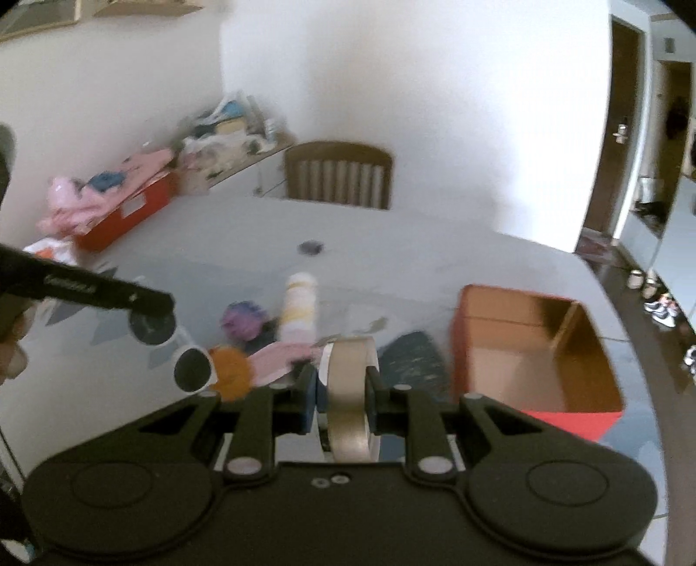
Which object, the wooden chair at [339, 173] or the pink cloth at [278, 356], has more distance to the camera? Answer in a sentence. Ranking the wooden chair at [339, 173] and the pink cloth at [278, 356] by depth, the farther comes out as the wooden chair.
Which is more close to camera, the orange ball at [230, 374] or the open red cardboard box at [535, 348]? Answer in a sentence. Between the open red cardboard box at [535, 348] and the orange ball at [230, 374], the nearer to the camera turns out to be the orange ball.
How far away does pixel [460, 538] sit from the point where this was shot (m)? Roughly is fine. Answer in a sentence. From where the picture was taken, pixel [460, 538] is about 0.04 m away.
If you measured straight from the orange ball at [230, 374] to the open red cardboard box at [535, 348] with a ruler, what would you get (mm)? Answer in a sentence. The real-world distance between the orange ball at [230, 374] and the open red cardboard box at [535, 348] is approximately 379 mm.
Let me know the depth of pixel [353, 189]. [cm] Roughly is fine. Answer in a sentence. The distance from the camera to pixel [353, 189] is 128 cm.
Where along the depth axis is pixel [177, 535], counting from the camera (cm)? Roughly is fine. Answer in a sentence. Pixel [177, 535] sits 3 cm from the camera.
